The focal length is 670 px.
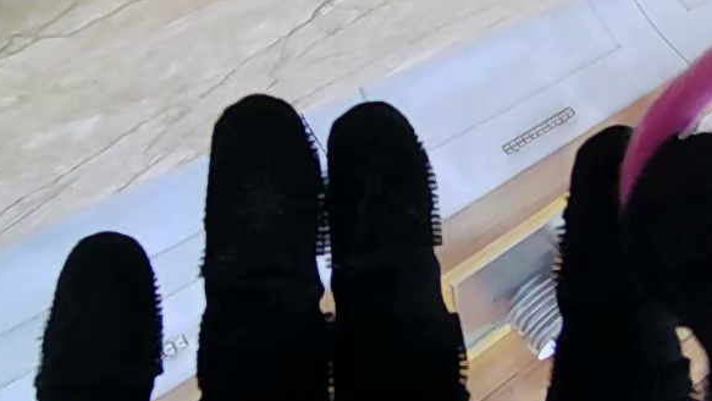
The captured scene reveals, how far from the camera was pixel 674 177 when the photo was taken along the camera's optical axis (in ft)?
0.265

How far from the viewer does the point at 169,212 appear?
0.428 m

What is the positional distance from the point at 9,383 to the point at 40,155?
0.509 ft

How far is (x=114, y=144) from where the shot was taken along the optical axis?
32.4cm

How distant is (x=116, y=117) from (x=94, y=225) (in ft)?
0.438

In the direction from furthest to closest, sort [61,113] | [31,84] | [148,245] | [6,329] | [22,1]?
1. [148,245]
2. [6,329]
3. [61,113]
4. [31,84]
5. [22,1]

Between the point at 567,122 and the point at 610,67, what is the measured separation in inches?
3.03

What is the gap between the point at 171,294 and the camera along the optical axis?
16.43 inches

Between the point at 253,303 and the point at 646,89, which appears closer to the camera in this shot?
the point at 253,303

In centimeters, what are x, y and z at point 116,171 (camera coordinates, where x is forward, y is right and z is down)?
(36.5, -12.8, -1.5)

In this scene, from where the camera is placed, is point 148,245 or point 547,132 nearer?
point 148,245

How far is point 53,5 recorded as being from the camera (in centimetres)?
19.7

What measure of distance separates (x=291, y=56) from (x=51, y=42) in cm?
14.1

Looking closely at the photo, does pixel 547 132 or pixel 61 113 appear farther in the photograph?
pixel 547 132

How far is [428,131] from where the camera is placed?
1.641ft

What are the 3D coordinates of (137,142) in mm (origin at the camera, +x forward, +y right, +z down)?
(339, -108, -29)

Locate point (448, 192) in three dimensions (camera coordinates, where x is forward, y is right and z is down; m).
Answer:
(0.488, 0.069, -0.006)

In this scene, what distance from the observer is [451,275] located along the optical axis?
0.466 metres

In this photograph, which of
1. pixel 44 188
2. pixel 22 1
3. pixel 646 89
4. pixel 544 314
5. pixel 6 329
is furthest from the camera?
pixel 646 89

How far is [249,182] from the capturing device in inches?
4.10

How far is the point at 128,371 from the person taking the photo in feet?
0.373

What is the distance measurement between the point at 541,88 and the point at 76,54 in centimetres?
40.1

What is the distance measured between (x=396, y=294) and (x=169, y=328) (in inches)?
13.21
